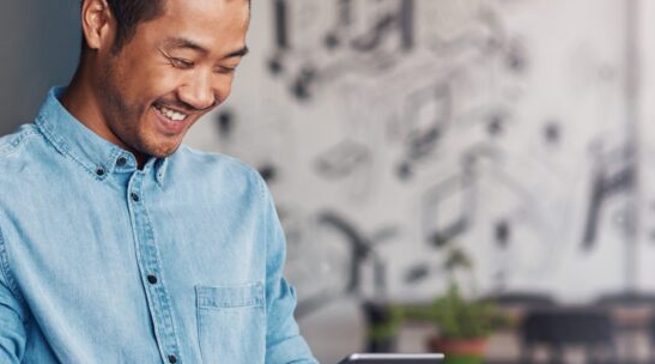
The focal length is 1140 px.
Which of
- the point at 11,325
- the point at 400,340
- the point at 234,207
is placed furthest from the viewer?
the point at 400,340

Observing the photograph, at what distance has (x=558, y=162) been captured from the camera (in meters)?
8.44

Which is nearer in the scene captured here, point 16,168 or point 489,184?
point 16,168

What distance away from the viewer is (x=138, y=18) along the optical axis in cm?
141

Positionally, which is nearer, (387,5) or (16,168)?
(16,168)

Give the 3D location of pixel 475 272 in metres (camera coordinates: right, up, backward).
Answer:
(1.05, -0.65, -8.24)

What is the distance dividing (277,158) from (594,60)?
7.93ft

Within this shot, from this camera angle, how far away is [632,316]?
7.11 m

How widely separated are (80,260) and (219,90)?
0.28 meters

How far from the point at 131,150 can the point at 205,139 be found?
266 inches

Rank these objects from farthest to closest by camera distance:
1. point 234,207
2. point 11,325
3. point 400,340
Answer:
point 400,340 > point 234,207 > point 11,325

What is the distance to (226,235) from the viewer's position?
157cm

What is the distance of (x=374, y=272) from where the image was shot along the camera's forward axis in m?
8.35

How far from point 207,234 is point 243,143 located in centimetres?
684

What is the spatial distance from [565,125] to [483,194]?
79 cm

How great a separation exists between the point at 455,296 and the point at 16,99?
249 centimetres

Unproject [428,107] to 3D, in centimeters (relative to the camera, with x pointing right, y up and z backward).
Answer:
(73, 55, -845)

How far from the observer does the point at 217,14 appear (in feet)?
4.60

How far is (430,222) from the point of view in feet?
27.5

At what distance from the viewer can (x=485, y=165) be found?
332 inches

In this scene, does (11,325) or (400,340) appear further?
(400,340)

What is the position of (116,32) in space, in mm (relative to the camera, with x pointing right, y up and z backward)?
(-268, 190, -1436)

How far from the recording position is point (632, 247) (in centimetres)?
839
